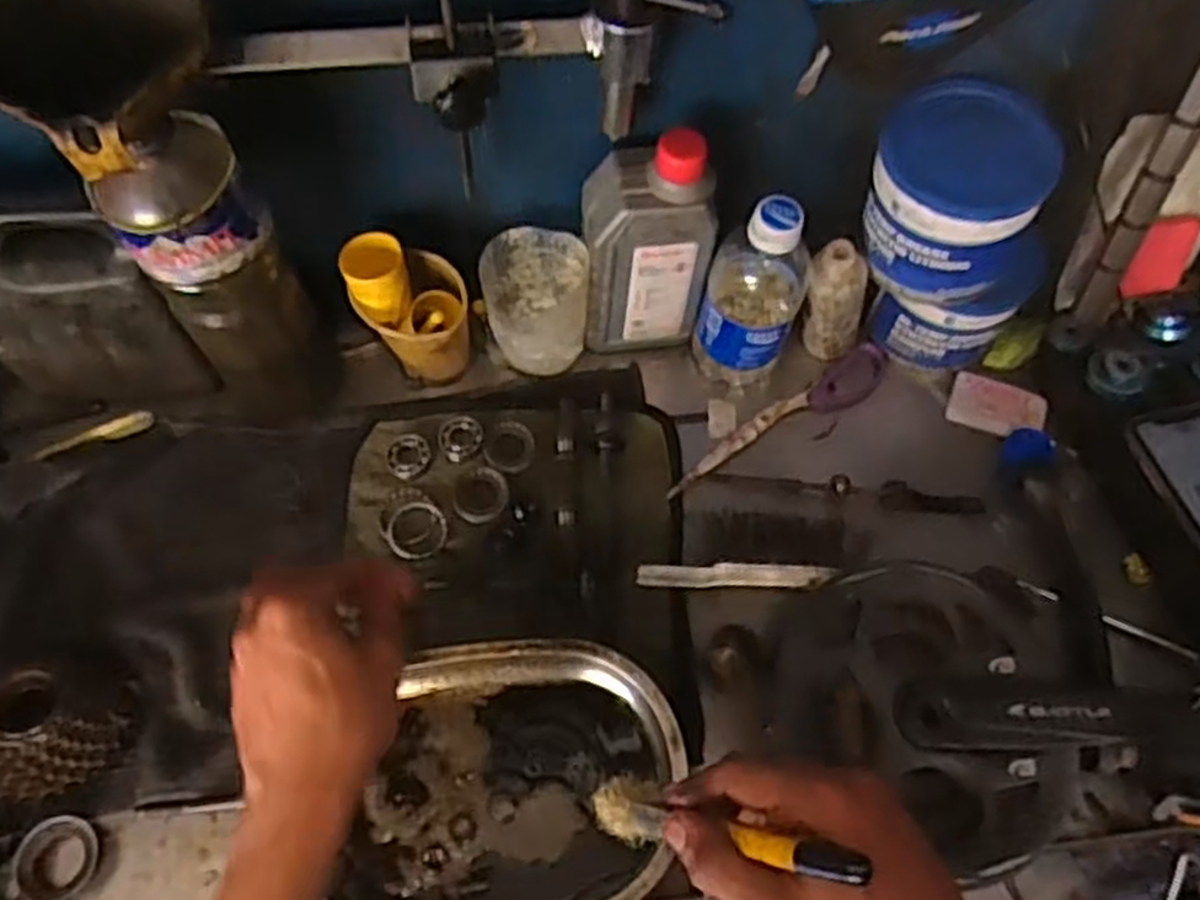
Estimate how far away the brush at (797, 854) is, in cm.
44.3
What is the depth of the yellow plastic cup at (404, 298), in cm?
63.8
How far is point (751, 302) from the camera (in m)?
0.604
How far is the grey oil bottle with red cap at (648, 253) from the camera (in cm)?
63.0
